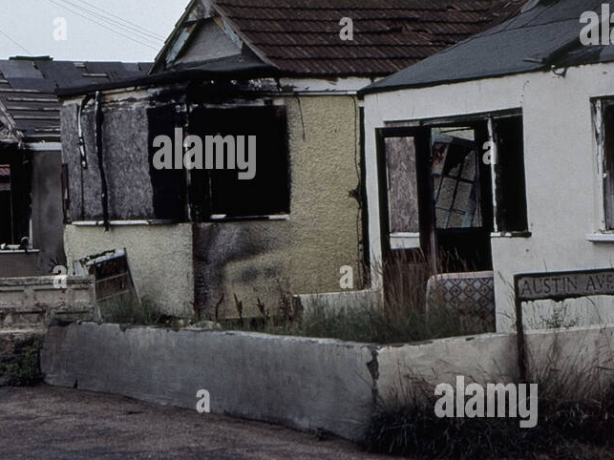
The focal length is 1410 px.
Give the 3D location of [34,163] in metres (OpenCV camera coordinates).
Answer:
(-4.49, -1.09, 23.11)

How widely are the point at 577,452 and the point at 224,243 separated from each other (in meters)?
8.09

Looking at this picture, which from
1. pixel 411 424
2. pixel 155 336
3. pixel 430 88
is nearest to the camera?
pixel 411 424

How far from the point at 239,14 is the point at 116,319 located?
6.00 meters

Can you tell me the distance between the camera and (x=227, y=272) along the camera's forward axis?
17038 millimetres

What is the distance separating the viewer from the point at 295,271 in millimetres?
17504

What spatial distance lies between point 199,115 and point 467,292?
14.5 feet

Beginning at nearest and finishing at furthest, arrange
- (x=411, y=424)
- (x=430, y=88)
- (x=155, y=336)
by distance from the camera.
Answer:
(x=411, y=424)
(x=155, y=336)
(x=430, y=88)

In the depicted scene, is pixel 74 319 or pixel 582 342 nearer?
pixel 582 342

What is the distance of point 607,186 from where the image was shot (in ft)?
41.7

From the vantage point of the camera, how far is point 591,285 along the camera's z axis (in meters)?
10.3

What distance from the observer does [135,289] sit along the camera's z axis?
17.8 metres

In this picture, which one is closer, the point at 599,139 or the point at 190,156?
the point at 599,139

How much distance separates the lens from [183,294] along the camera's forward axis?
16943 millimetres

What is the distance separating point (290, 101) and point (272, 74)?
1.49 feet

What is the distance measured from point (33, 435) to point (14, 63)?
1555 cm

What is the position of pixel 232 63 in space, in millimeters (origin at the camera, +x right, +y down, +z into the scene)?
(-955, -2140, 18107)

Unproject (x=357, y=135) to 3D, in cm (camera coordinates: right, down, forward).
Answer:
(64, -119, 1793)

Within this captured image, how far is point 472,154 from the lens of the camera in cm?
1761

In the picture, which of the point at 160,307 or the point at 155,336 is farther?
the point at 160,307

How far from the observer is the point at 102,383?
13.2 meters

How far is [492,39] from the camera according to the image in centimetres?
1533

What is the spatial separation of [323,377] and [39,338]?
22.5ft
